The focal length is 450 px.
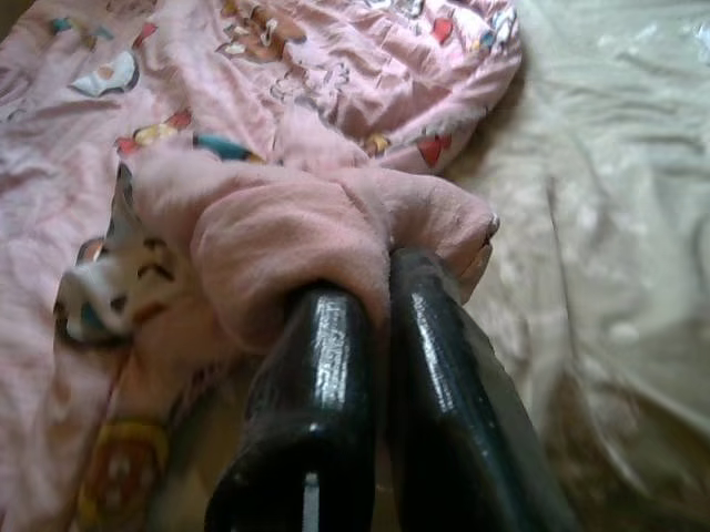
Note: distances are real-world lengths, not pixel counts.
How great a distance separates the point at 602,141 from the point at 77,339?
51.9cm

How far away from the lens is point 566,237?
1.246 feet

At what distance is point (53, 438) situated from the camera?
0.268 meters

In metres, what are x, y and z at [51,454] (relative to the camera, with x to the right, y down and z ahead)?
(-0.181, 0.117, 0.265)

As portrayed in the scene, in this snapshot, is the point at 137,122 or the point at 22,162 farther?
the point at 137,122

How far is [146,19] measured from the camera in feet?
2.432

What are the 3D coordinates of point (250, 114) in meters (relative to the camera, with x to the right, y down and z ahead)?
(-0.128, -0.183, 0.556)

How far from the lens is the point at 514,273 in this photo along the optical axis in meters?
0.359

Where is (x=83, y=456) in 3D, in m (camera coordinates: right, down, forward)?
(-0.159, 0.116, 0.261)

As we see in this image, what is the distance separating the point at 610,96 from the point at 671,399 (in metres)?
0.396

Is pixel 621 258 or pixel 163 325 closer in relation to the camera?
pixel 163 325

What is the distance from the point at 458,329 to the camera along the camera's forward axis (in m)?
0.063

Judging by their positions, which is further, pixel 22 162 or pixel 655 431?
pixel 22 162

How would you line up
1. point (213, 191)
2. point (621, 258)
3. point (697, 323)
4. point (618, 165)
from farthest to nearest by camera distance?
point (618, 165), point (621, 258), point (697, 323), point (213, 191)

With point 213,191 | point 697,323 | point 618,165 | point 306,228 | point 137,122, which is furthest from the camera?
point 137,122

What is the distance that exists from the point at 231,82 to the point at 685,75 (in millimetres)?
589

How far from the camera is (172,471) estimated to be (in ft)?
0.950

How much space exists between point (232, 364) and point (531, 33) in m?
0.649

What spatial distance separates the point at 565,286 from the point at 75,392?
1.150ft

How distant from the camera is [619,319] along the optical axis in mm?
321

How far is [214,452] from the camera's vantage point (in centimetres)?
29.5

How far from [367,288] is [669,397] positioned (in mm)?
314

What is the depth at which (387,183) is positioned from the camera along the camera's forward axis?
111 mm
